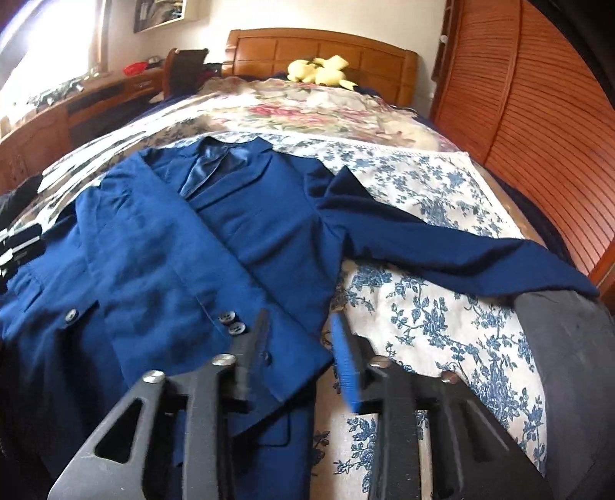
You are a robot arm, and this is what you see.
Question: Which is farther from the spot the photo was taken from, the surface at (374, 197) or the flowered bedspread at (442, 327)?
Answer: the surface at (374, 197)

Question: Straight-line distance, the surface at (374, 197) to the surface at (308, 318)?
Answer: ~26.6 cm

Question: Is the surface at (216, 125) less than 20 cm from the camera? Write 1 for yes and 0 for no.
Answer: 0

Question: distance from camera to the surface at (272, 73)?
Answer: ~136.6 cm

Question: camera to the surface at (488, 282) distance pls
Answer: ~22.4 cm

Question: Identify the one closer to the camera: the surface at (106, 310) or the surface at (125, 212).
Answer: the surface at (106, 310)

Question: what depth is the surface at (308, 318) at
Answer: ~19.0 cm

